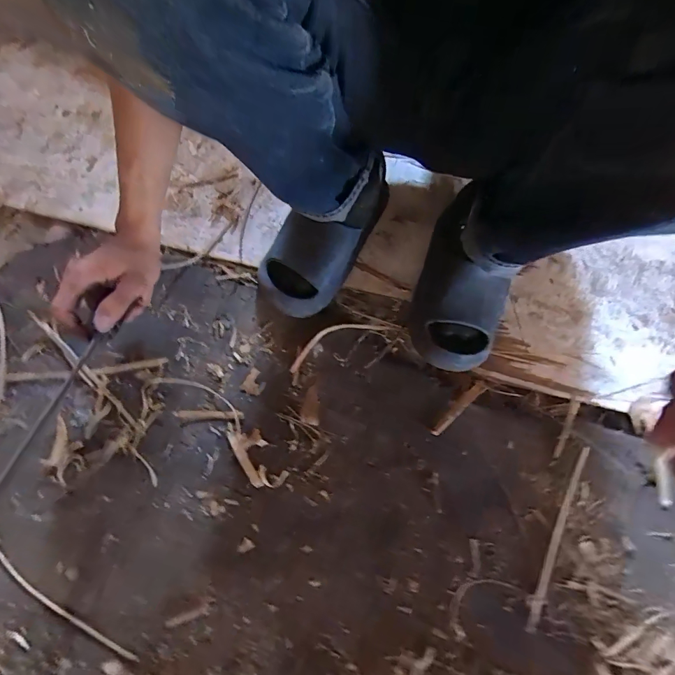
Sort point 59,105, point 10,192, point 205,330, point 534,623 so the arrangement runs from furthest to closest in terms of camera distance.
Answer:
point 59,105, point 10,192, point 205,330, point 534,623

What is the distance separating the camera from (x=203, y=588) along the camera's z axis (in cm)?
46.9

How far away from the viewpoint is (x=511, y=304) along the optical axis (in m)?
0.597

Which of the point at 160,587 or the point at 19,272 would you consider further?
the point at 19,272

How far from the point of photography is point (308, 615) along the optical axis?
17.97 inches

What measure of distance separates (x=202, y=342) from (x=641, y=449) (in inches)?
23.10

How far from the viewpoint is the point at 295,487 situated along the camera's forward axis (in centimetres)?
50.1

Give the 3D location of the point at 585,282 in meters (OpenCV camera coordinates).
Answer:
(0.373, -0.083, 0.606)

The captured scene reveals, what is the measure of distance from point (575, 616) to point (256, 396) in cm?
44.7

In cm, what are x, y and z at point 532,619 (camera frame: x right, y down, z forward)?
(21.5, 31.1, 44.4)

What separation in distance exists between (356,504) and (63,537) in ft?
1.181

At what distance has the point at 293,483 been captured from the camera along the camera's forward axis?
0.503 m

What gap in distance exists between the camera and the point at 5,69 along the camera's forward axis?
29.09 inches

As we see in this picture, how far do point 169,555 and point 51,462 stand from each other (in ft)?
0.634

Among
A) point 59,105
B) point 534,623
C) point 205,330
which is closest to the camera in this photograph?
point 534,623

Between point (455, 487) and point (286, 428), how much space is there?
8.81 inches

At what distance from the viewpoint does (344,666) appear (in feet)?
1.447

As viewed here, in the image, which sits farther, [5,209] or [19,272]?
[5,209]

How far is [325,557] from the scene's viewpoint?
476 mm

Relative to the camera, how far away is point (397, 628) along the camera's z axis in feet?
1.473

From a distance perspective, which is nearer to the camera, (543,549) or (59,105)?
(543,549)

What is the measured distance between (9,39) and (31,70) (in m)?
0.116

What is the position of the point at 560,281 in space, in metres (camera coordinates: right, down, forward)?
(0.339, -0.084, 0.612)
